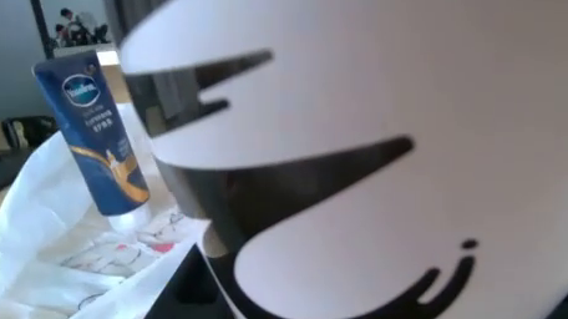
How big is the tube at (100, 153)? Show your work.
Real span ≈ 19.3 cm
Endpoints: (62, 56), (130, 230)
Span in pixels = √((130 - 62)² + (230 - 56)²) = 187 px
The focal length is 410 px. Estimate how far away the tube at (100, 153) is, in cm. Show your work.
Distance = focal length × real span / span in pixels = 410 × 19.3 / 187 = 42.3 cm
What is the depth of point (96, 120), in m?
0.42
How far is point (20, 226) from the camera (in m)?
0.41
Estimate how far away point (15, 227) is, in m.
0.41
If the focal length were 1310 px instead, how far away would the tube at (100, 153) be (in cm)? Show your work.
Distance = focal length × real span / span in pixels = 1310 × 19.3 / 187 = 135.2 cm
